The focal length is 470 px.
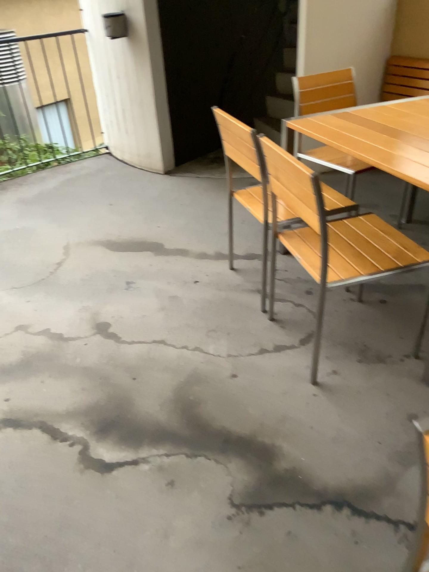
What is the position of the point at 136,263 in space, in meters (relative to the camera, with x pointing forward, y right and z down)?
(2.70, -0.44, -0.09)

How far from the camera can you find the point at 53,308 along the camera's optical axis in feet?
7.75

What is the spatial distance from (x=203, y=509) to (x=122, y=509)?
24cm

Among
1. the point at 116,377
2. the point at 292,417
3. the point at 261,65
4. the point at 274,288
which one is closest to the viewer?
the point at 292,417

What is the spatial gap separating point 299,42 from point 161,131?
3.97 ft

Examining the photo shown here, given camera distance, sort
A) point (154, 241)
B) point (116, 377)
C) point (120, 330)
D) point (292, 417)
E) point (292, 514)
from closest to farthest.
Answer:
point (292, 514) < point (292, 417) < point (116, 377) < point (120, 330) < point (154, 241)

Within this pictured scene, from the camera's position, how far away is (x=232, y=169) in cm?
247

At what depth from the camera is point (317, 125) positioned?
2.21 meters

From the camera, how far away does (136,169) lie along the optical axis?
405cm

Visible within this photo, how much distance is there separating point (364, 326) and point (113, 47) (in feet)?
9.94

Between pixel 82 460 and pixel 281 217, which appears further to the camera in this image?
pixel 281 217

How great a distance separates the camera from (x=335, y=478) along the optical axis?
148 cm

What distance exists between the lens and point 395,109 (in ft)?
7.74

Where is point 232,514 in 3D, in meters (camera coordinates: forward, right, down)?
(1.40, 0.06, 0.69)

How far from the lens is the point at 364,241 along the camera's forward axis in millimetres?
1859

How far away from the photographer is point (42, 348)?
210 cm

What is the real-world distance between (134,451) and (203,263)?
126 cm

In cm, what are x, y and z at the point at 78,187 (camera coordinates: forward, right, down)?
(373, -106, -72)

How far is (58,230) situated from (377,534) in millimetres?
2550

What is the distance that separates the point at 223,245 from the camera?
282 cm

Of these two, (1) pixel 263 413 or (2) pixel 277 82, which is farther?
(2) pixel 277 82

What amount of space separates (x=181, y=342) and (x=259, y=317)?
1.28ft
